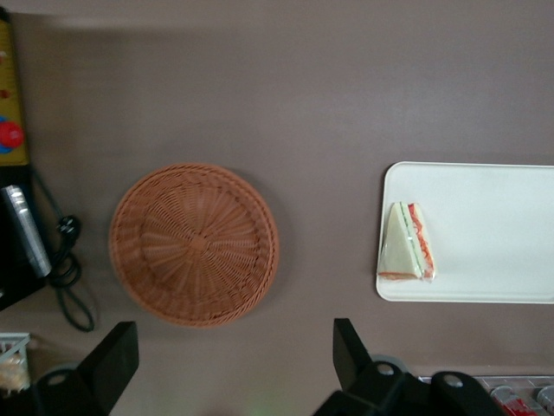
### Please compute the straight-line distance between the surface at [451, 81] and the surface at [332, 191]. Give it in mm. Roughly is fine.
281 millimetres

### How far does the surface at [58, 31] lie from the point of view of this shot? Give it in mm. Roughly is fine.
575 millimetres

### Can you tell how far the surface at [240, 24] is from the camera? Give it in mm. Roughly is fine.
573 millimetres

### How far is the surface at [81, 136] located from the surface at [323, 171]? Give it in mm. Roughly is fine.
442 millimetres

### Check whether the distance from the camera to the surface at [323, 171] exceeds 300 millimetres. True or false?
True

